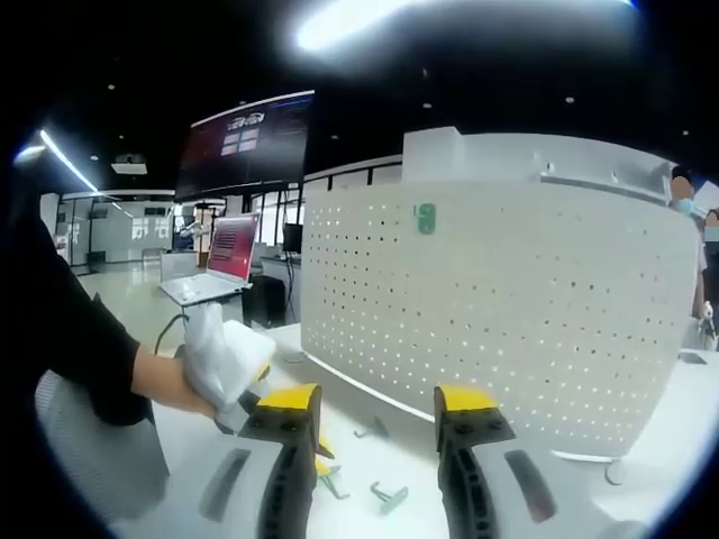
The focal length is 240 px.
Prompt: The pegboard @ (494, 314) and the point at (484, 421): which is further from the camera?
Response: the pegboard @ (494, 314)

Prompt: The point at (347, 281) and the point at (434, 127): which is further from the camera?
Response: the point at (434, 127)

Prompt: The point at (503, 185) and the point at (418, 88): which is further from the camera?
Response: the point at (418, 88)

Prompt: The point at (424, 329) and the point at (403, 137): which is further from the camera?
Response: the point at (403, 137)

